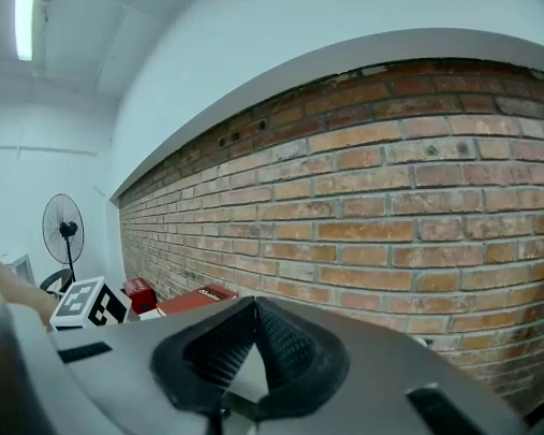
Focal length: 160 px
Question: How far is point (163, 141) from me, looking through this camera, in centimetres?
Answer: Roughly 57.6 cm.

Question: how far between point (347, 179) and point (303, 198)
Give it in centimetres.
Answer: It comes to 12.2 cm.

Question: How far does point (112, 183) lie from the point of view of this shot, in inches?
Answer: Roughly 53.9 in.

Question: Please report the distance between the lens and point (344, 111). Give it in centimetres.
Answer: 35.8 cm.

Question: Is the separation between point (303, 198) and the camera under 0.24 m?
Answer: No.

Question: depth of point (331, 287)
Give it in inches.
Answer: Close to 15.7 in.

